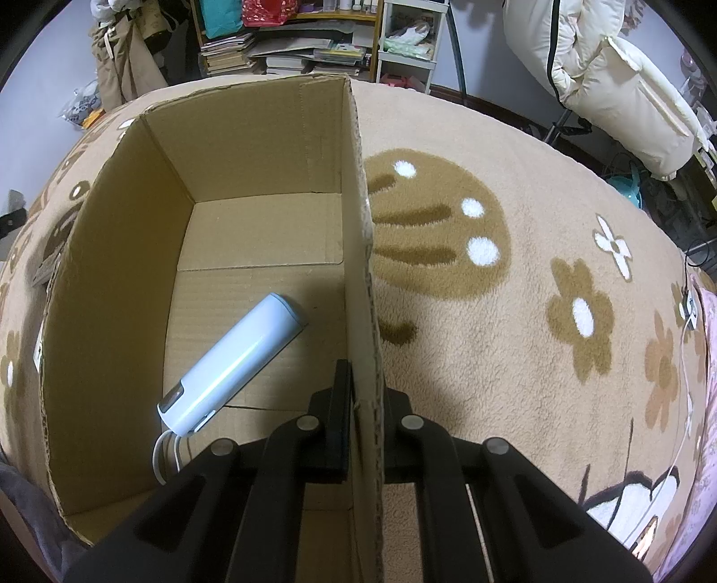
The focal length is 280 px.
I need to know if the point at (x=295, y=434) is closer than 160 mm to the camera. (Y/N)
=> Y.
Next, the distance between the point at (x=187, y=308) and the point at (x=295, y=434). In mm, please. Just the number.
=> 151
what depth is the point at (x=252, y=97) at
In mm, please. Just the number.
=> 125
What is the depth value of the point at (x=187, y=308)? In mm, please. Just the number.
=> 176
